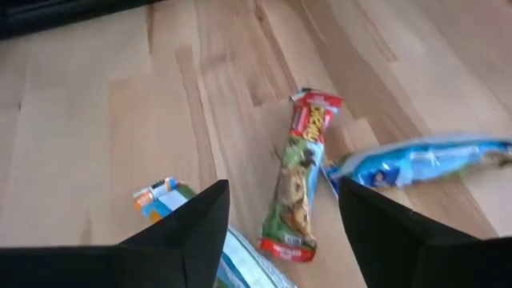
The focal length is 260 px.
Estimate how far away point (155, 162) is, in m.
0.219
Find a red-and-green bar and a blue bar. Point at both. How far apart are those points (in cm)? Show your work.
Red-and-green bar: pixel (300, 180), depth ≈ 17.8 cm
Blue bar: pixel (424, 163), depth ≈ 17.8 cm
Difference in the image plane ≈ 8.6 cm
Depth difference = 17.8 - 17.8 = 0.0 cm
Distance = √(difference in the image plane² + depth difference²) = √(8.6² + 0.0²) = 8.6 cm
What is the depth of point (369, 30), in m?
0.262
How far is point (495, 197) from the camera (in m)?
0.187
